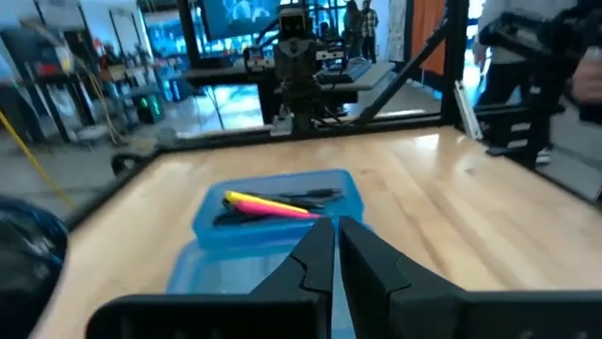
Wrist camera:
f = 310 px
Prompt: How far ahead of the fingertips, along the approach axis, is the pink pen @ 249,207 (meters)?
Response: Around 0.299 m forward.

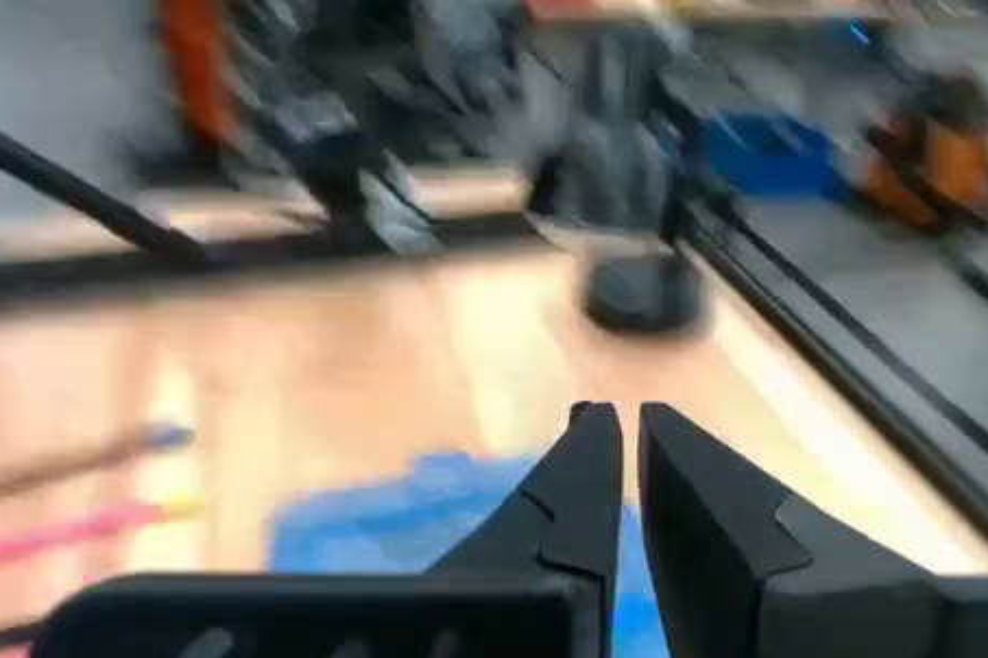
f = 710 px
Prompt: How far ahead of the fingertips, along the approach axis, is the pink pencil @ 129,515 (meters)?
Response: Around 0.267 m forward.

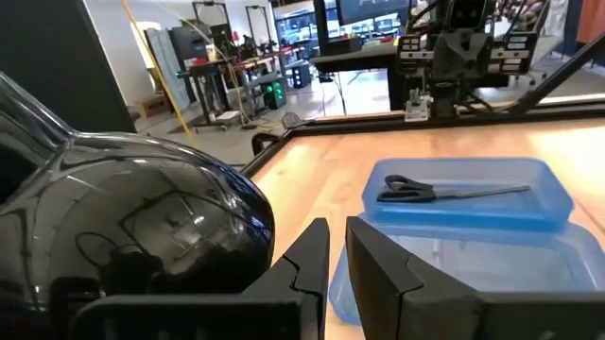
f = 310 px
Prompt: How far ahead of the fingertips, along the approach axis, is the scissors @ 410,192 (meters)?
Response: Around 0.292 m forward.

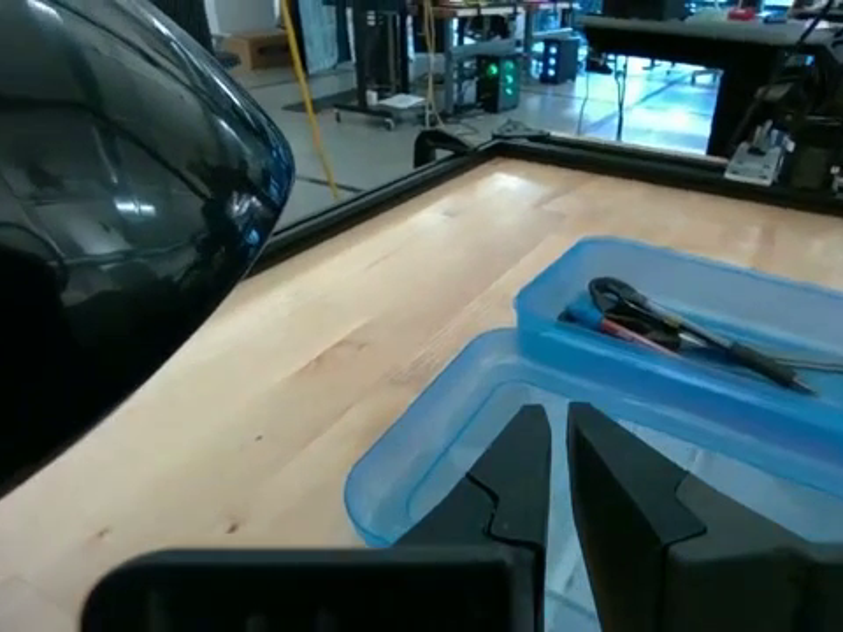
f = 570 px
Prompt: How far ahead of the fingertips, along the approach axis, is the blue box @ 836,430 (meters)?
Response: Around 0.124 m forward.

